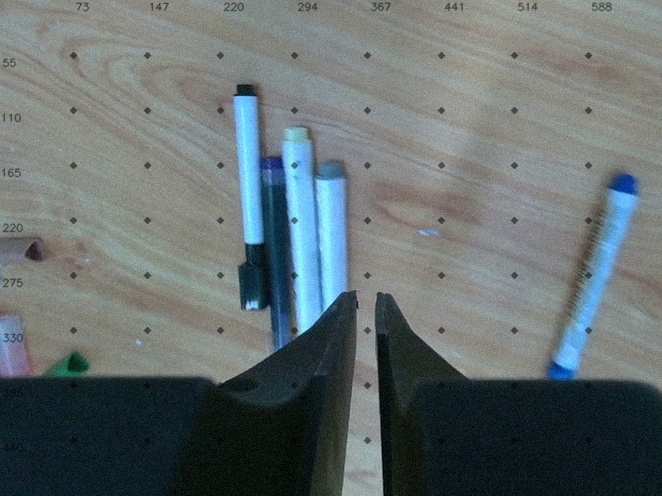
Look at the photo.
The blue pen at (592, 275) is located 4 inches from the end effector's fingertips.
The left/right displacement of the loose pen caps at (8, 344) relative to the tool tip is 8 inches to the left.
